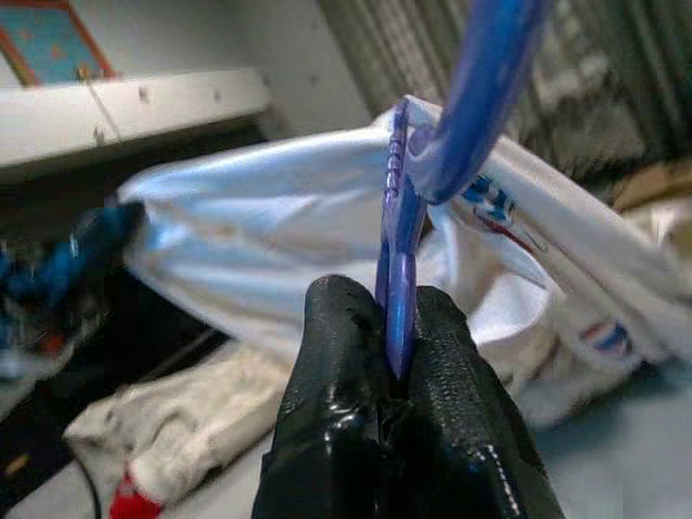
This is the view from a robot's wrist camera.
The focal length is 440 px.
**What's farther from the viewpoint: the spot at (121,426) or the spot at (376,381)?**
The spot at (121,426).

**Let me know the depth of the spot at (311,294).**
About 7.9 centimeters.

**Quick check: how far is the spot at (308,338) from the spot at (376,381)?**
About 1.3 centimeters.

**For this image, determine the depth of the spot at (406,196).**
About 6.8 centimeters.

